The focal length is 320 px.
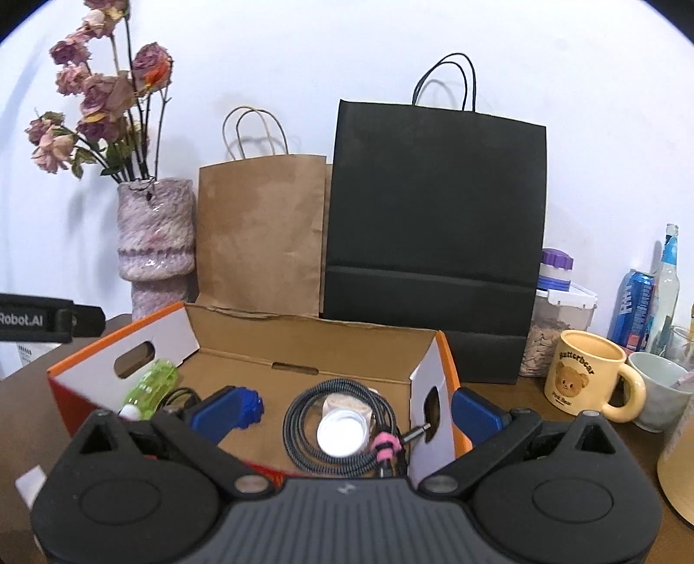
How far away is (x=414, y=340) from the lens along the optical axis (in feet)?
1.153

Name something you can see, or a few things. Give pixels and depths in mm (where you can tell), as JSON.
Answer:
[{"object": "brown paper bag", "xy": [260, 234], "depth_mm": 412}, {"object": "bear mug", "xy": [586, 378], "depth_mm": 282}, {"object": "black paper bag", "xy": [434, 226], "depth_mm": 342}, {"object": "coiled braided cable", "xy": [299, 427]}, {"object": "white-lidded jar", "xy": [339, 434], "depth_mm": 243}]

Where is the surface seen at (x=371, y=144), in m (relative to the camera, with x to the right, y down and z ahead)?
(0.025, -0.190, 0.328)

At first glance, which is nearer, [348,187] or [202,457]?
[202,457]

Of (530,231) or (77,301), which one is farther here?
(77,301)

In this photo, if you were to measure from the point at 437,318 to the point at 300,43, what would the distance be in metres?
0.474

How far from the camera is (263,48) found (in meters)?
0.384

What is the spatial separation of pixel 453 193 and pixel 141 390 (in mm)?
384

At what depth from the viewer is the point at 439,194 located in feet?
1.086

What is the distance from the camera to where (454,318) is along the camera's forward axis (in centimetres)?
36.4

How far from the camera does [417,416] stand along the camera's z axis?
0.283 meters

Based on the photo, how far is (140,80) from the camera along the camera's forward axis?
0.251m

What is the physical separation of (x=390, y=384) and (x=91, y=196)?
71.2 cm

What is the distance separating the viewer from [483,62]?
353 millimetres

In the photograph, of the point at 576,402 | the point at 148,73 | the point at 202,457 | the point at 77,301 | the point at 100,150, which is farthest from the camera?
the point at 77,301

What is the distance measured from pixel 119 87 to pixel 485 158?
17.98 inches

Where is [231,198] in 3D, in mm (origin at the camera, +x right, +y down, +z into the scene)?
(-166, -164, 418)

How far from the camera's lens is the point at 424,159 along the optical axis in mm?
323
